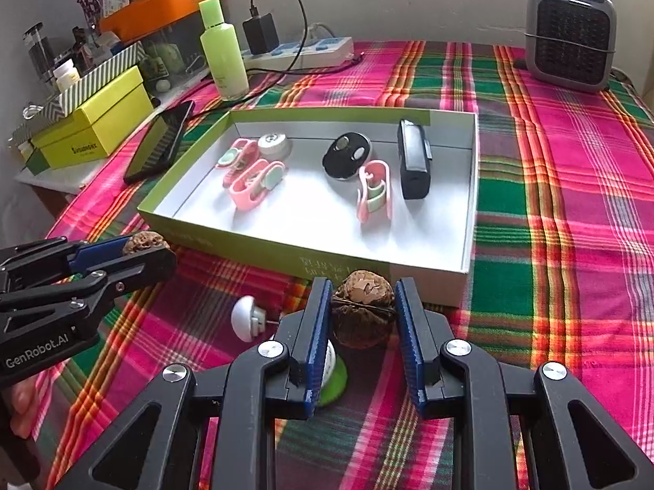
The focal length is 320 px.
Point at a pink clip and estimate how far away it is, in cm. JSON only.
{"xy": [375, 176], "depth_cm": 22.5}
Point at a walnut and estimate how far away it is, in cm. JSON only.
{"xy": [363, 312], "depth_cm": 10.2}
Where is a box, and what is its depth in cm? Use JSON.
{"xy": [305, 230], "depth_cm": 21.9}
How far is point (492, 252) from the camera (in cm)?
18.3
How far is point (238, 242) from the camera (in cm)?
18.2
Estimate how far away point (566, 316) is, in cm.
14.4
